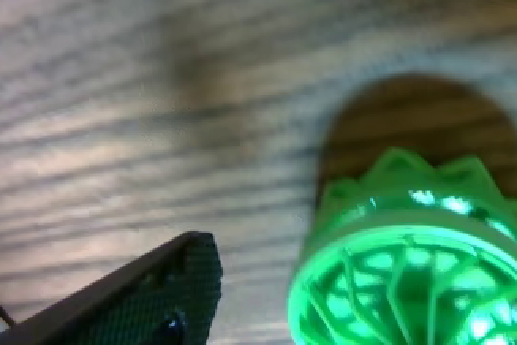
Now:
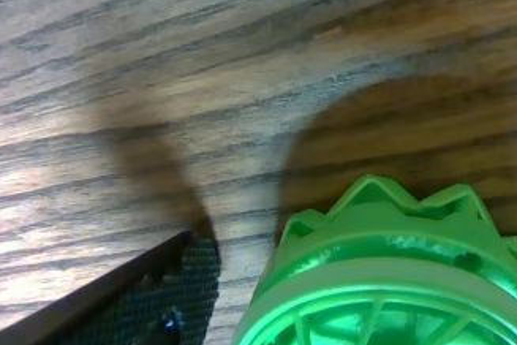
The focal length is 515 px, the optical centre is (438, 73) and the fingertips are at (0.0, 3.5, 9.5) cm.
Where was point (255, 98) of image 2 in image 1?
[303, 85]
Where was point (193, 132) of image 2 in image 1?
[251, 113]
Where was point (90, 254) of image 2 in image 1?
[160, 217]
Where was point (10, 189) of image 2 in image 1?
[97, 161]
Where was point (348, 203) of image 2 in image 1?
[377, 170]
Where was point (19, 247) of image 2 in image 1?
[101, 212]
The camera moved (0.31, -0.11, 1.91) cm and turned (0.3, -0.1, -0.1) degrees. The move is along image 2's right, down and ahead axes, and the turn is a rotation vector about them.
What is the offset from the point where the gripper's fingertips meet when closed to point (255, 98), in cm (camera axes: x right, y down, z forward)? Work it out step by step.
Same point in image 1: (303, 85)
Lens distortion: small
With the camera's turn undone = (303, 85) rotated by (-0.3, 0.1, 0.1) degrees = (304, 87)
Disparity in x = 304 - 255 = 49 px
Pixels from centre = 304 - 438 = -134 px
Depth = (focal length × move right - pixels from centre × move ahead) / disparity = (515 × 0.31 - (-134) × 1.91) / 49 = (159.65 - (-255.94)) / 49 = 415.59 / 49 = 8.5 cm
Right of the camera = (x - centre x) × depth / focal length = (255 - 438) × 8.5 / 515 = -3.0 cm
Down from the camera = (y - centre y) × depth / focal length = (98 - 73) × 8.5 / 515 = 0.4 cm
From the fingertips = (right, down, depth) - fingertips = (-3.0, 0.4, 8.5) - (0.0, 3.5, 9.5) = (-3.0, -3.1, -1.0) cm
If I closed now, would that point be between the fingertips? no
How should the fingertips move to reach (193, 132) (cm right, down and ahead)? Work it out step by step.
Same point in image 1: (251, 113)
Lens distortion: small
With the camera's turn undone = (251, 113) rotated by (-0.3, 0.1, 0.1) degrees = (252, 115)
Disparity in x = 252 - 193 = 59 px
Pixels from centre = 252 - 438 = -186 px
Depth = (focal length × move right - pixels from centre × move ahead) / disparity = (515 × 0.31 - (-186) × 1.91) / 59 = (159.65 - (-355.26)) / 59 = 514.91 / 59 = 8.7 cm
Right of the camera = (x - centre x) × depth / focal length = (193 - 438) × 8.7 / 515 = -4.1 cm
Down from the camera = (y - centre y) × depth / focal length = (132 - 73) × 8.7 / 515 = 1.0 cm
From the fingertips = (right, down, depth) - fingertips = (-4.1, 1.0, 8.7) - (0.0, 3.5, 9.5) = (-4.1, -2.5, -0.8) cm
If I closed now, would that point be between the fingertips? no
